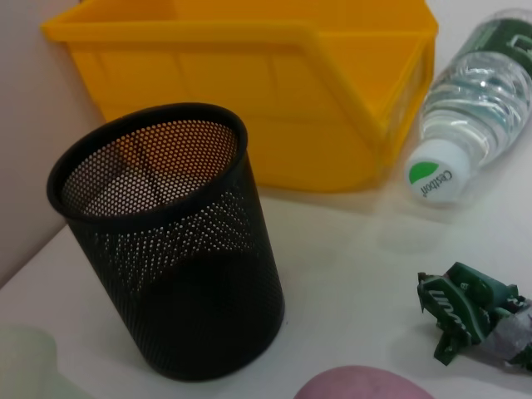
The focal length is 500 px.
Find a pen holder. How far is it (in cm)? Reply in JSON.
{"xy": [175, 275], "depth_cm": 20.0}
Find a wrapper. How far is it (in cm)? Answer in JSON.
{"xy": [474, 319], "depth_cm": 21.1}
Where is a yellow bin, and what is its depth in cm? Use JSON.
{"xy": [250, 92], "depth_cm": 29.0}
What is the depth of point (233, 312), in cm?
22.4
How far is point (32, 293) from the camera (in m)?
0.31
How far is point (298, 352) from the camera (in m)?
0.24
